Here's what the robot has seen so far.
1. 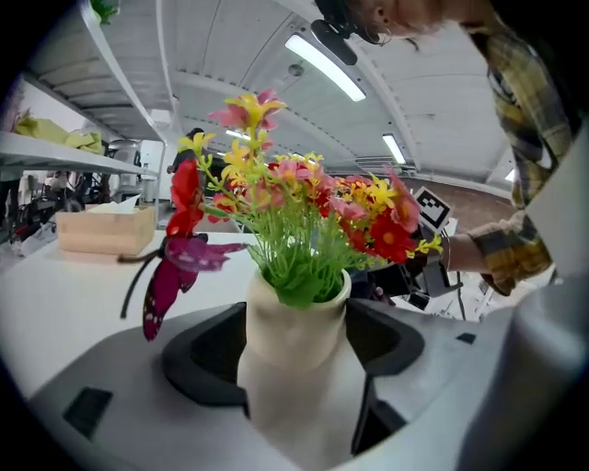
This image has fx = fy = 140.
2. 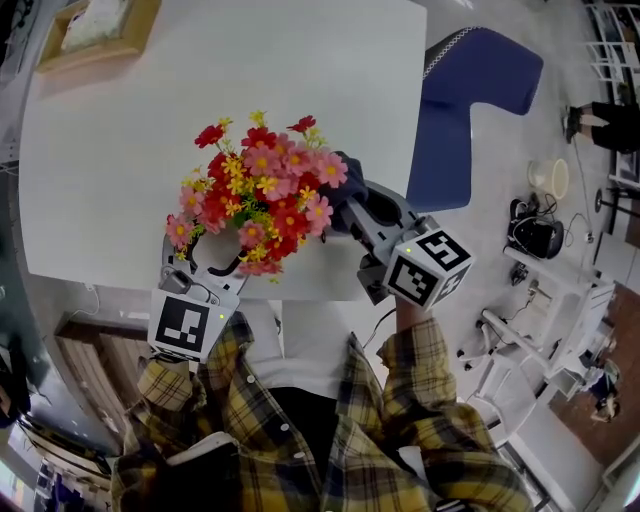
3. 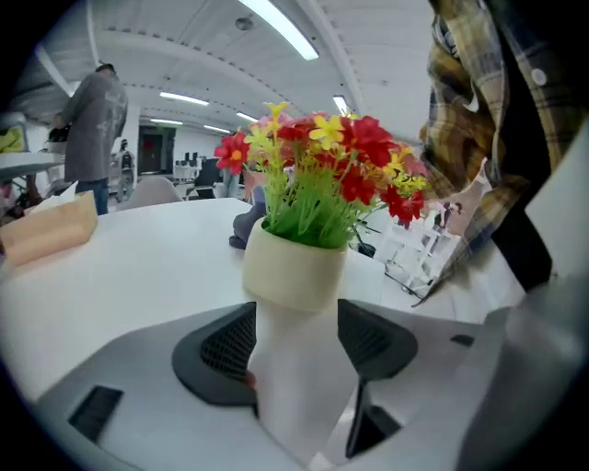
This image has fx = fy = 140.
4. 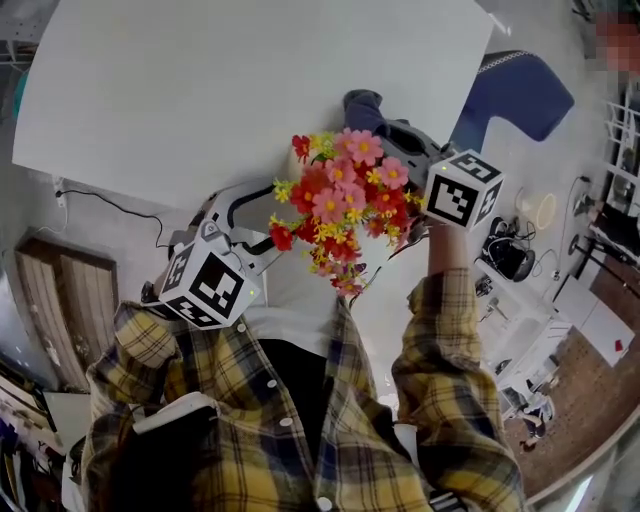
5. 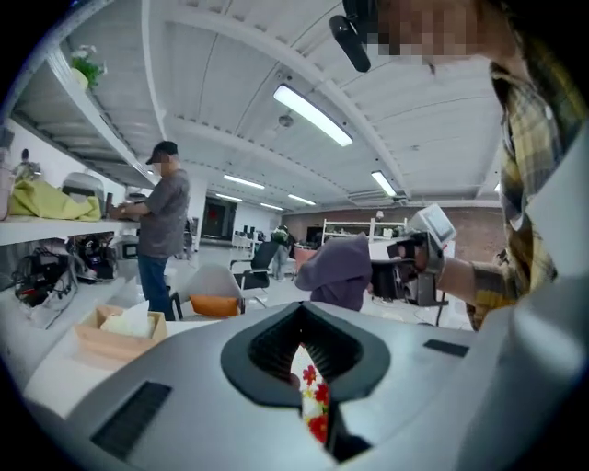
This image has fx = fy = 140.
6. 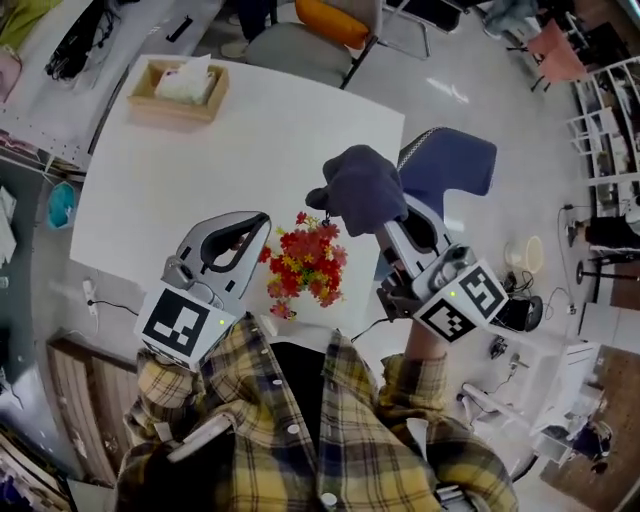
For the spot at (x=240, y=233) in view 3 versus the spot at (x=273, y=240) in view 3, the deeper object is the spot at (x=240, y=233) in view 3.
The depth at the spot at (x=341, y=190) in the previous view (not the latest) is 4.33 m.
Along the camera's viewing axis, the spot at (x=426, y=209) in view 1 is 0.17 m out.
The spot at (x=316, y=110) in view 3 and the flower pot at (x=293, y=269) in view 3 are 4.61 m apart.
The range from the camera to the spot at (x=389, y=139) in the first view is 2.03 m.
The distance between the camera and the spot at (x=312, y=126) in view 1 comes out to 2.87 m.
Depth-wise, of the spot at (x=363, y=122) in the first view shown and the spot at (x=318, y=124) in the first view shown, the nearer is the spot at (x=363, y=122) in the first view shown.
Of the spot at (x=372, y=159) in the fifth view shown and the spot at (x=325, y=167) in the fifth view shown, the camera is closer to the spot at (x=372, y=159) in the fifth view shown.
